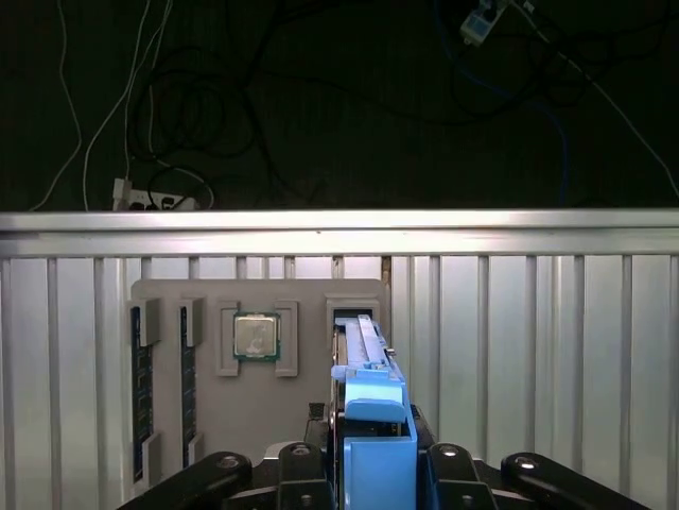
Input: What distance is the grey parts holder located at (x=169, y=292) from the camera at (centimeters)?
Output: 33.8 centimeters.
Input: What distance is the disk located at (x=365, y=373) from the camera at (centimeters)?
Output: 13.9 centimeters.
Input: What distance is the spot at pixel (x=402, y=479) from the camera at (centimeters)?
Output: 11.2 centimeters.
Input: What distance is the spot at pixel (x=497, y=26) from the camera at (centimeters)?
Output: 116.2 centimeters.
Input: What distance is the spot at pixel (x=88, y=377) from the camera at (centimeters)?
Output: 34.9 centimeters.
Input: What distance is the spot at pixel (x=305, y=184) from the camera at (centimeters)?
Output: 117.9 centimeters.
